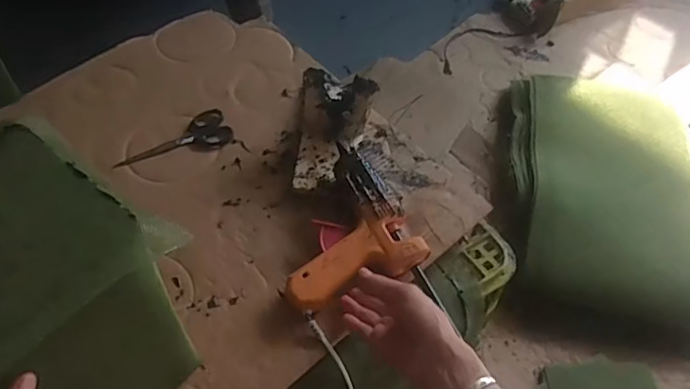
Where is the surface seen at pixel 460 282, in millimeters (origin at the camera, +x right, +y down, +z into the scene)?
(136, 104, 650)

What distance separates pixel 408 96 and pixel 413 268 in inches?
29.70

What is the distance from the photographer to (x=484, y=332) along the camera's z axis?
0.948 meters

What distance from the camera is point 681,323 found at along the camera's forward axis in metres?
0.930

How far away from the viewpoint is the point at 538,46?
1439 millimetres

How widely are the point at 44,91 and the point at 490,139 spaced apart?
85.8 cm

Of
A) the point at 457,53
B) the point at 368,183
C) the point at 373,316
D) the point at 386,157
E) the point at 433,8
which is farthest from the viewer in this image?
the point at 433,8

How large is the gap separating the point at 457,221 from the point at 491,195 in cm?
44.0

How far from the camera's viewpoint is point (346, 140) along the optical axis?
718mm

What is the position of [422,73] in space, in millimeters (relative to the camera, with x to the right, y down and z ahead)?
(187, -290, 1345)

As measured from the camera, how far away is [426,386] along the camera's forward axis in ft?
1.502

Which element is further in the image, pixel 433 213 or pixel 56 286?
pixel 433 213

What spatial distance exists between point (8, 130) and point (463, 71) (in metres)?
1.109

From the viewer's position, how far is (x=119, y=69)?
827mm

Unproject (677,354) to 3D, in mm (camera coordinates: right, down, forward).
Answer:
(558, 269, 920)

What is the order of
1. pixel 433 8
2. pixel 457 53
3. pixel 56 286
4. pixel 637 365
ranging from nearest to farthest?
pixel 56 286 → pixel 637 365 → pixel 457 53 → pixel 433 8

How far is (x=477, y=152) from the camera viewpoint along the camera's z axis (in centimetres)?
119.2

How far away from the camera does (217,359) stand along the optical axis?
0.569m

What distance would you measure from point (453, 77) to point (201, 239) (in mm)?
881

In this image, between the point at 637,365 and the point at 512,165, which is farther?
the point at 512,165

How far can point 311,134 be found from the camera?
732mm

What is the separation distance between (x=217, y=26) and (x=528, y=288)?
0.677 metres

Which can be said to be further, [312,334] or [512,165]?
[512,165]
